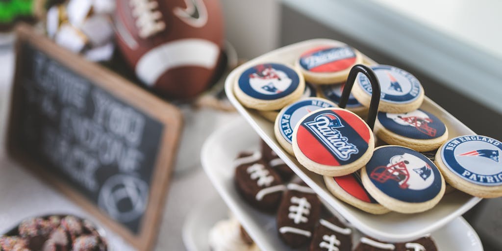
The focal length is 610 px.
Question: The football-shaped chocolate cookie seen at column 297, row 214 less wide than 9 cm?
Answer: yes

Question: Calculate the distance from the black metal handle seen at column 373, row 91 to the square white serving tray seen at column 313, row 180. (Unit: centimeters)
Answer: 8.5 cm

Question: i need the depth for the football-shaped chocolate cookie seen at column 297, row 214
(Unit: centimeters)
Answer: 59.9 cm

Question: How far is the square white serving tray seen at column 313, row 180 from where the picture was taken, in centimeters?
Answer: 48.7 cm

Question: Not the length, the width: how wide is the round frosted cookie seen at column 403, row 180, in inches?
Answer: 2.5 in

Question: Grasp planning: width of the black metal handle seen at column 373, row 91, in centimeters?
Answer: 3.4 cm

